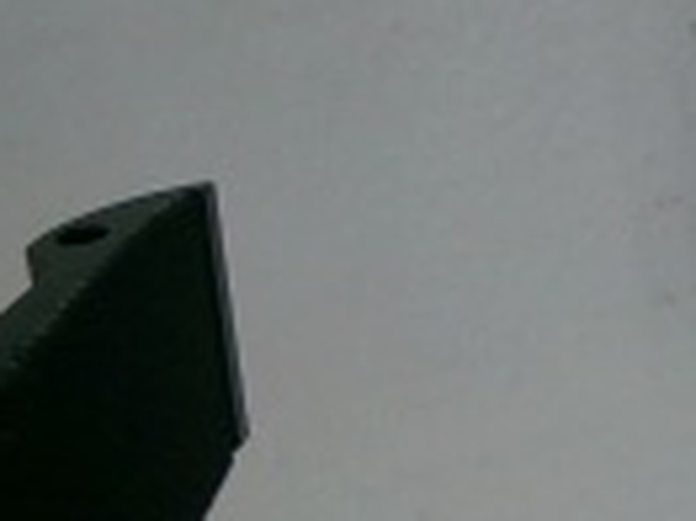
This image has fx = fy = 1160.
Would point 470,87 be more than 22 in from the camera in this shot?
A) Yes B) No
B) No
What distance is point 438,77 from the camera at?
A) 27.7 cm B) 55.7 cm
A) 27.7 cm
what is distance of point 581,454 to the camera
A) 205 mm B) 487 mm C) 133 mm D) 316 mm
D) 316 mm
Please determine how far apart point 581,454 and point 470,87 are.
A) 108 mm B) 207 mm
A) 108 mm
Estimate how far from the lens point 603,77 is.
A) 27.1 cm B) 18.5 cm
A) 27.1 cm
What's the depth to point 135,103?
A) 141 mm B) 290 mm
B) 290 mm
